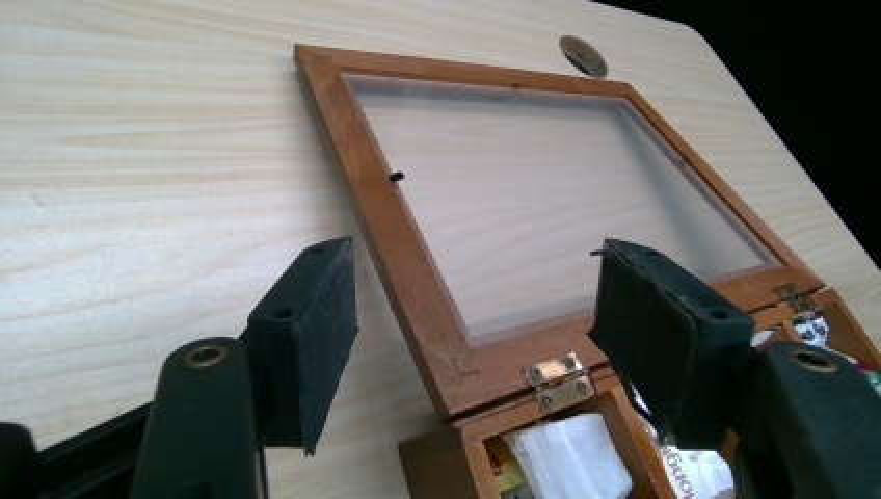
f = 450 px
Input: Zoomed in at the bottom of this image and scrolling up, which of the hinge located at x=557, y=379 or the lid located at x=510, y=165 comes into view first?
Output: the hinge
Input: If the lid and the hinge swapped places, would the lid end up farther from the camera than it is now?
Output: no
